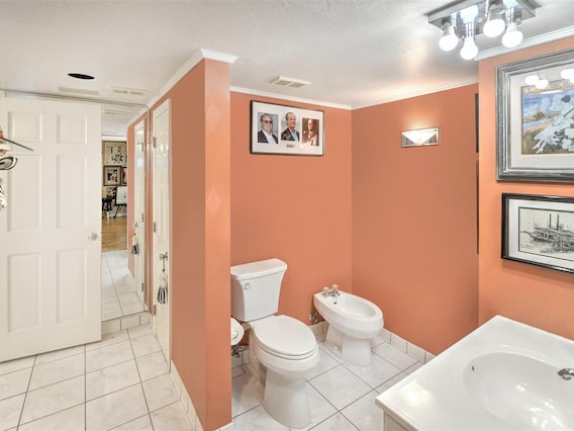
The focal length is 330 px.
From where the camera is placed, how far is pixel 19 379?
2454mm

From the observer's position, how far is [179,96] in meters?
2.14

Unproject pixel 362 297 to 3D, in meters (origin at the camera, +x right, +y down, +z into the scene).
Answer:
(0.71, 0.78, 3.14)

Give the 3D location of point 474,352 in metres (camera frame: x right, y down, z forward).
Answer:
(0.83, 0.61, 1.47)

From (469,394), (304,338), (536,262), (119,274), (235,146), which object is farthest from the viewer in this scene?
(119,274)

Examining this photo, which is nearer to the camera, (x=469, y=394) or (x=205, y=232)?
(x=469, y=394)

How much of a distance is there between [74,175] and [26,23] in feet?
5.20

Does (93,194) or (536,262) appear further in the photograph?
(93,194)

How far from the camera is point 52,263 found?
2.78 meters

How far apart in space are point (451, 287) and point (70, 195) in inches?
123

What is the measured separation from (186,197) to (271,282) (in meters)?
0.92

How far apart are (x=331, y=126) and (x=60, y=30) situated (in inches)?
82.9

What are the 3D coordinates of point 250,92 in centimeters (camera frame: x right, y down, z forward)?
(-28, -94, 257)

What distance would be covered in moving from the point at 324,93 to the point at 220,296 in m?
1.76

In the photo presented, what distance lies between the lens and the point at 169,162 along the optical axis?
2.33 meters

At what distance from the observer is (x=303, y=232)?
2.97 m

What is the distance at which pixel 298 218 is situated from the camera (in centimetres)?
293

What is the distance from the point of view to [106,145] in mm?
2998

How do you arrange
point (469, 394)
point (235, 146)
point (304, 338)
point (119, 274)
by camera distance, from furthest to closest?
1. point (119, 274)
2. point (235, 146)
3. point (304, 338)
4. point (469, 394)

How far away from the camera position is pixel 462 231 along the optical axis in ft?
7.79

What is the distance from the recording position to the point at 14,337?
8.80 ft

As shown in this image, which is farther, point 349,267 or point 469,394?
point 349,267

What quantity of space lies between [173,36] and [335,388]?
2386mm
